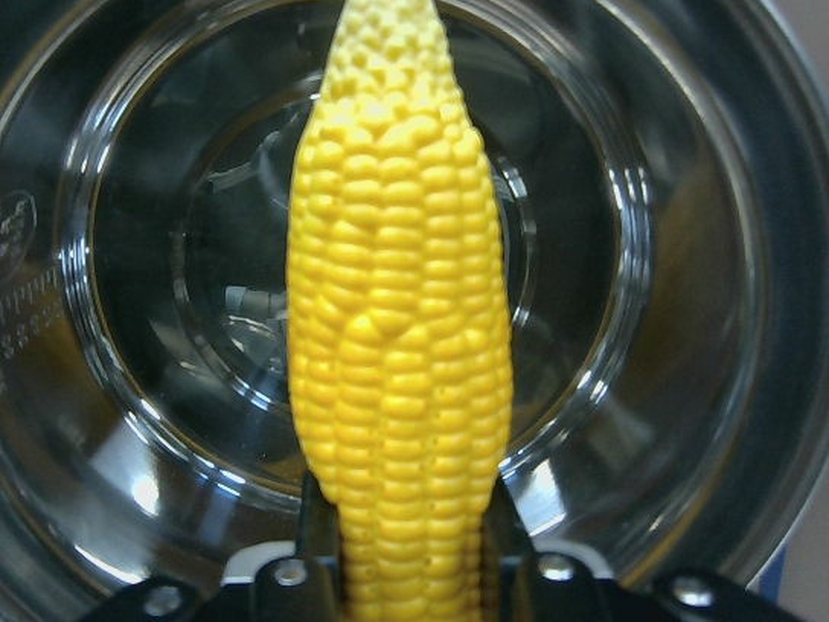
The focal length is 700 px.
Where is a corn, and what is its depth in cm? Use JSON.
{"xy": [396, 301], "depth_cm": 12.4}
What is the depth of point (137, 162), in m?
0.24
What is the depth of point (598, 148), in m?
0.23
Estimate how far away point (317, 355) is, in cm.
13.1
